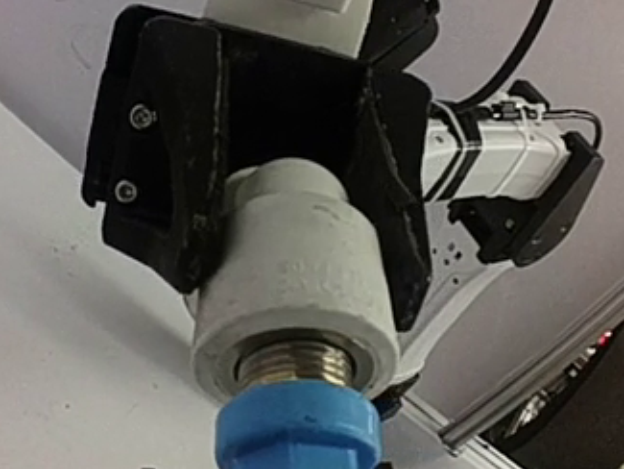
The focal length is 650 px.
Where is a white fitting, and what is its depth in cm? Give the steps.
Location: (300, 273)
Edge pixels: (210, 280), (384, 276)
Size in pixels = √((384 - 210)² + (280 - 276)²) = 174 px
Real size ≈ 3.1 cm
Distance = focal length · real size / size in pixels = 650 · 3.1 / 174 = 11.6 cm
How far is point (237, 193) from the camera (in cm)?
13.5
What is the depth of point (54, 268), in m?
0.659
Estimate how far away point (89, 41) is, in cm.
79.8
